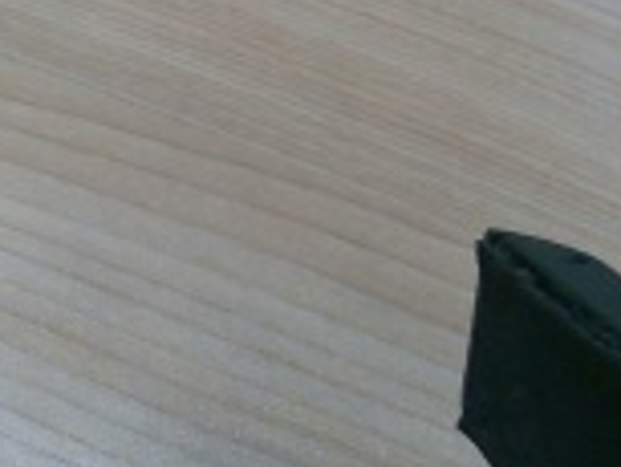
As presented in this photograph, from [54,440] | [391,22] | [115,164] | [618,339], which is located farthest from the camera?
[391,22]

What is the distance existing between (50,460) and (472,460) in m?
0.068

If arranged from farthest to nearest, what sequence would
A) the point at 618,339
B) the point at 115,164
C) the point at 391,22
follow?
the point at 391,22
the point at 115,164
the point at 618,339

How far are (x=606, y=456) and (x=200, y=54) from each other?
5.22 inches

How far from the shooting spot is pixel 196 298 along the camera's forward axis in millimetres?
157

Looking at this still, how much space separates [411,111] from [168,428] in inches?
3.44

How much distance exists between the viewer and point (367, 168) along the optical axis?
0.181 meters

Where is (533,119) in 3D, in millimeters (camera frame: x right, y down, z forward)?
(46, -24, 197)

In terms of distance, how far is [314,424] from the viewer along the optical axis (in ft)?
0.486

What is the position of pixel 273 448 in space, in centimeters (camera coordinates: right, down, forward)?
(-0.6, 3.5, 14.4)

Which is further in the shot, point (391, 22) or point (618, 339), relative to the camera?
point (391, 22)

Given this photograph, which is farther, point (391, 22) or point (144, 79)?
point (391, 22)

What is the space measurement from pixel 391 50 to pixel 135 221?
7.3 centimetres

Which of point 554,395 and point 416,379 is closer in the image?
point 554,395

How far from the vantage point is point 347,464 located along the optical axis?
0.146m

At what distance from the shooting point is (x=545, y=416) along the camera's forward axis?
0.092 metres

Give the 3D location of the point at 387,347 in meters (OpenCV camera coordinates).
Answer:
(0.013, 0.020, 0.159)

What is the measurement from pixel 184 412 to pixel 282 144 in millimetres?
62

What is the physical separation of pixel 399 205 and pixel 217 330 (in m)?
0.046

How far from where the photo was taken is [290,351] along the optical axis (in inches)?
6.10

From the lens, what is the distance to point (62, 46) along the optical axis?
0.606 feet

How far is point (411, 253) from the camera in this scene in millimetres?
171

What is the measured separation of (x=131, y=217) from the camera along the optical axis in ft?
0.537
